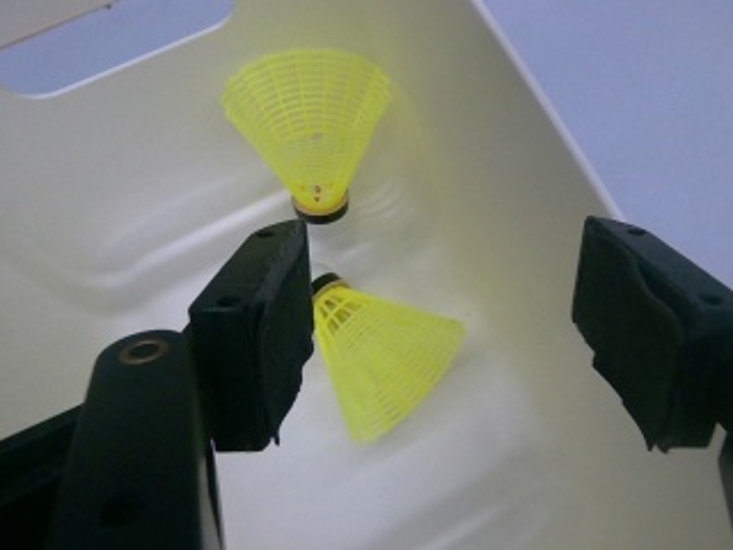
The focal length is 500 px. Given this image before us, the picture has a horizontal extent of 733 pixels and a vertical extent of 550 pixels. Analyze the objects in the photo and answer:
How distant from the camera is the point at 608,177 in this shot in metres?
0.260

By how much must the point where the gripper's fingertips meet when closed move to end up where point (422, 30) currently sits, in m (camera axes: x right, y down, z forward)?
(0.003, -0.071, 0.047)

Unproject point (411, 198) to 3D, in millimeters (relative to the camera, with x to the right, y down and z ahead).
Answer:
(24, -40, 256)

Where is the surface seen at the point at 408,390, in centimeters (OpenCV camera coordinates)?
(2.0, 5.4, 23.3)

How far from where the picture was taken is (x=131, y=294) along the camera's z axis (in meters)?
0.258

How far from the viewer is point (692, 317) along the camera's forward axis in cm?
7.1

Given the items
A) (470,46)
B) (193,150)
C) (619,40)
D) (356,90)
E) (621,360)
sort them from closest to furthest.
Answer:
(621,360) < (470,46) < (356,90) < (193,150) < (619,40)

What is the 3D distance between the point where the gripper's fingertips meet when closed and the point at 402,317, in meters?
0.121

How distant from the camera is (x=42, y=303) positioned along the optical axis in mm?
231

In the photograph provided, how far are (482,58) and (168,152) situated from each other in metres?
0.162

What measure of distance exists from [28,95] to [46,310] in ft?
0.314

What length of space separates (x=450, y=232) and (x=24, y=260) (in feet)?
0.618

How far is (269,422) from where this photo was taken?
83 millimetres

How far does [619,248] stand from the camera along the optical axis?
0.089m

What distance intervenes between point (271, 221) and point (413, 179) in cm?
7.6

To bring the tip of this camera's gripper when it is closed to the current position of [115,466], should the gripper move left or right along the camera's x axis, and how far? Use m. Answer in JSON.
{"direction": "left", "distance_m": 0.042}

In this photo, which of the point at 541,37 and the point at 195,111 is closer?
the point at 195,111

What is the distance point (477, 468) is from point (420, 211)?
12.8 centimetres

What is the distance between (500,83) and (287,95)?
0.379 ft

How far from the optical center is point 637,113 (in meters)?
0.267

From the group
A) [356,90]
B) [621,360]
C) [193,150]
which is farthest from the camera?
[193,150]

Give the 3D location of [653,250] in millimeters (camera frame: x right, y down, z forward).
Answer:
(53, -4, 86)

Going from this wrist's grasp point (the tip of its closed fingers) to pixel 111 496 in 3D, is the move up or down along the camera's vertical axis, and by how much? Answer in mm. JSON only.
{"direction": "down", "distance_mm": 27}

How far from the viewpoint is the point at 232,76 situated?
8.18 inches

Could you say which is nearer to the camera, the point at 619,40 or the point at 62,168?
the point at 62,168

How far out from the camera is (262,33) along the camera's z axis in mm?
198
